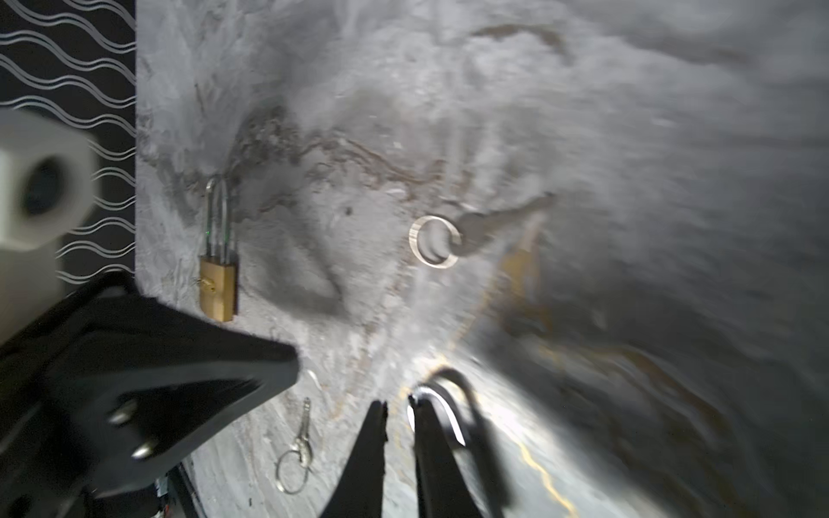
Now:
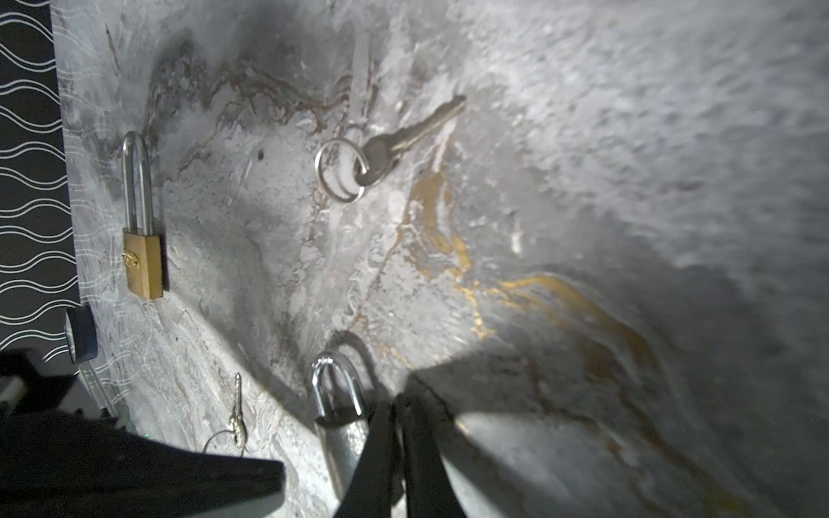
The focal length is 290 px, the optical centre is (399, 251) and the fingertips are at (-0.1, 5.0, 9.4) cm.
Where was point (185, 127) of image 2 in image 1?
[271, 177]
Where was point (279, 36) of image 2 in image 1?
[375, 117]
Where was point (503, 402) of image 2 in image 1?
[584, 453]
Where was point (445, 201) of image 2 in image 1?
[532, 276]
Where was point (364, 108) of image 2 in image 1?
[456, 189]
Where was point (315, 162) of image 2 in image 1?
[407, 227]
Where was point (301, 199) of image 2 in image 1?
[388, 254]
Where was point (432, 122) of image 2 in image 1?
[525, 211]
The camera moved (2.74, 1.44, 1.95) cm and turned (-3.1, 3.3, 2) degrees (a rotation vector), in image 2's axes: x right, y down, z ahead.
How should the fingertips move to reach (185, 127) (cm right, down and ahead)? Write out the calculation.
Match in image 1: (271, 177)
Lens distortion: small
Corrected for the turn = (271, 177) rotated by (3.1, -3.3, -2) degrees = (245, 163)
Disparity in x = 245 - 185 = 60 px
Pixels from centre = 245 - 399 = -154 px
Depth = (focal length · move right - pixels from centre · move ahead) / disparity = (290 · 2.74 - (-154) · 1.95) / 60 = (794.6 - (-300.3)) / 60 = 1094.9 / 60 = 18.2 cm
Right of the camera ≈ -13.4 cm
Down from the camera ≈ -7.3 cm
Offset = (right, down, depth) - fingertips = (-13.4, -7.3, 18.2) - (-0.1, 5.0, 9.4) = (-13.3, -12.3, 8.8) cm
Is that point where the fingertips would close? no
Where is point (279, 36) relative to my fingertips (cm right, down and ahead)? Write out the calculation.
Match in image 1: (375, 117)
Lens distortion: small
Corrected for the turn = (375, 117) rotated by (3.1, -3.3, -2) degrees = (352, 98)
Disparity in x = 352 - 279 = 73 px
Pixels from centre = 352 - 399 = -47 px
Depth = (focal length · move right - pixels from centre · move ahead) / disparity = (290 · 2.74 - (-47) · 1.95) / 73 = (794.6 - (-91.65)) / 73 = 886.25 / 73 = 12.1 cm
Right of the camera ≈ -5.1 cm
Down from the camera ≈ -8.4 cm
Offset = (right, down, depth) - fingertips = (-5.1, -8.4, 12.1) - (-0.1, 5.0, 9.4) = (-5.0, -13.4, 2.7) cm
Is that point where the fingertips would close? no
